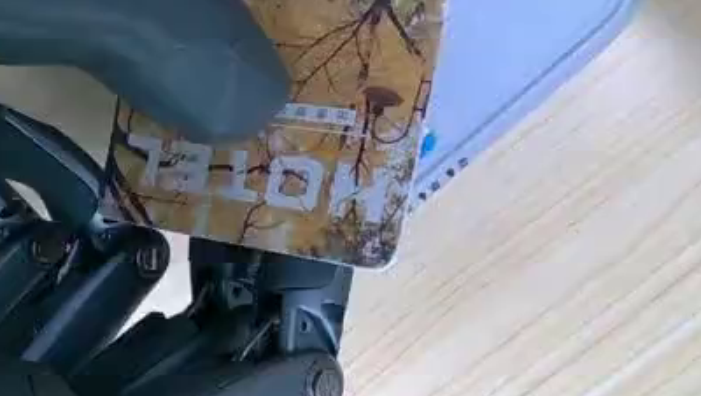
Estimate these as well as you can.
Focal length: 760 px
Query: distance from camera to the spot at pixel (682, 53) in centimetres? Answer in JSON.
Result: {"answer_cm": 19.5}
Query: distance from camera to the spot at pixel (598, 351) in centimetres? Answer in JSON.
Result: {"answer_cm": 22.9}
Query: distance from camera to the spot at pixel (558, 375) in centimetres? Answer in JSON.
Result: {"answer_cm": 22.9}
Query: distance from camera to the spot at pixel (398, 316) in centimetres? Answer in JSON.
Result: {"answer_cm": 20.7}
Query: distance from camera to the spot at pixel (505, 214) in centimetres? Answer in JSON.
Result: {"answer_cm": 20.1}
